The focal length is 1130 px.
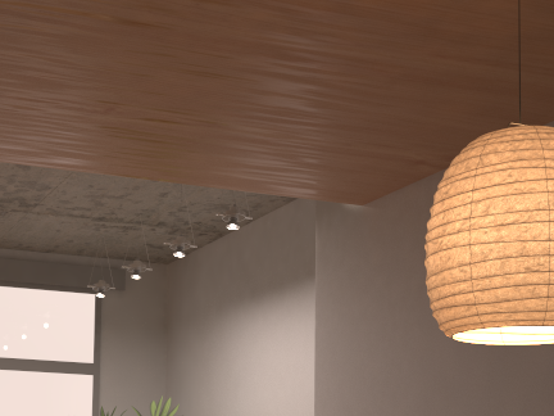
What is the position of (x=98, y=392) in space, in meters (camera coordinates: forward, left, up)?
(9.28, 1.48, -1.52)

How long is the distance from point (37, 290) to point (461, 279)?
7227 millimetres

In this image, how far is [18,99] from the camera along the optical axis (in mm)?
4078

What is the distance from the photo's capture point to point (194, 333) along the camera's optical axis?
914 centimetres

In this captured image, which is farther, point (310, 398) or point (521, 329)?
point (310, 398)

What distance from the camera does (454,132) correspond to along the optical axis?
4.53m

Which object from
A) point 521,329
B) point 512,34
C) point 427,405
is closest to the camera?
point 521,329

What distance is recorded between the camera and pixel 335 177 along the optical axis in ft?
16.7

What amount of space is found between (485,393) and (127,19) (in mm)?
2088

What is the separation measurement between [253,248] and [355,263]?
282cm

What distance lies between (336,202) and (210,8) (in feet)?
7.30

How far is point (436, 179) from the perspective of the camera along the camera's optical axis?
5.03 metres

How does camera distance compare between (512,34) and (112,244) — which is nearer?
(512,34)

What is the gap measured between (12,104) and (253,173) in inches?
49.5

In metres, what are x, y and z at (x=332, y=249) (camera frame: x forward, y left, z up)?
(5.77, -0.28, -0.21)

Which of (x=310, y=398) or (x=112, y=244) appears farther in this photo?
(x=112, y=244)

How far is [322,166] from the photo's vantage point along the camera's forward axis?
493 cm

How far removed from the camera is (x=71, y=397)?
9.18 meters

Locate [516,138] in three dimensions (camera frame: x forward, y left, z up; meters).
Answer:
(2.52, -0.50, 0.14)

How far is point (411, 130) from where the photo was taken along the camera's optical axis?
177 inches

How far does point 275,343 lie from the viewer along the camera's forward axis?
25.6 feet

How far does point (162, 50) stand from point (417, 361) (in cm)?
198

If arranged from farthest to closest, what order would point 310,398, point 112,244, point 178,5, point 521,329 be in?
1. point 112,244
2. point 310,398
3. point 178,5
4. point 521,329
